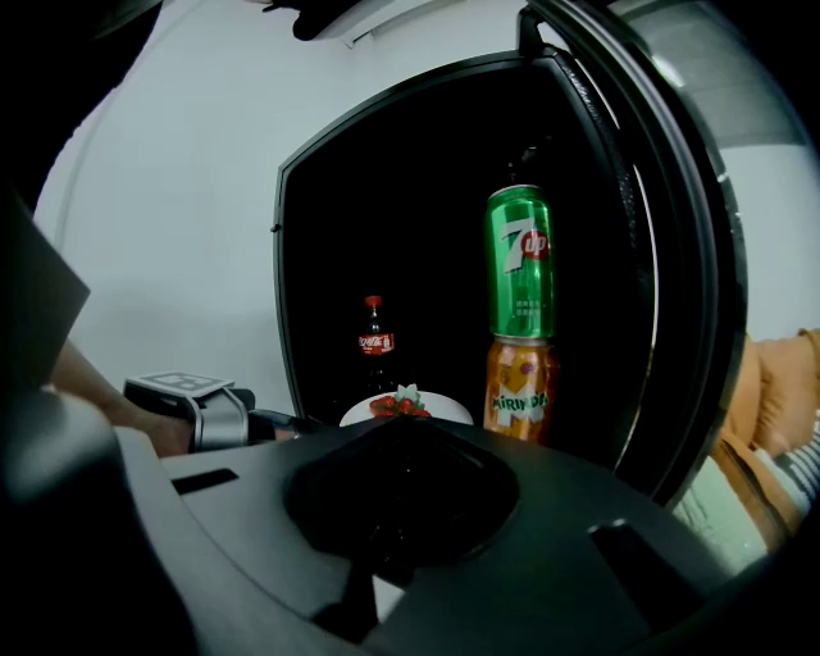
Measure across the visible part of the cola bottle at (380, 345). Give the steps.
Real size ~ 5.4 cm
Opposite edges: (360, 347), (394, 345)
Apparent size = sqrt((394 - 360)**2 + (347 - 345)**2) = 34 px
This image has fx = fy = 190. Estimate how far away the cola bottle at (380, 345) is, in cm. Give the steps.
Depth = focal length * real size / apparent size = 190 * 5.4 / 34 = 30.2 cm
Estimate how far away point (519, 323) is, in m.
0.12
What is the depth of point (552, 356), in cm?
11.4
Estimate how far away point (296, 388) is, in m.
0.23
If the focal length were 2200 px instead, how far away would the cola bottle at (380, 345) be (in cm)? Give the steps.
Depth = focal length * real size / apparent size = 2200 * 5.4 / 34 = 349.4 cm
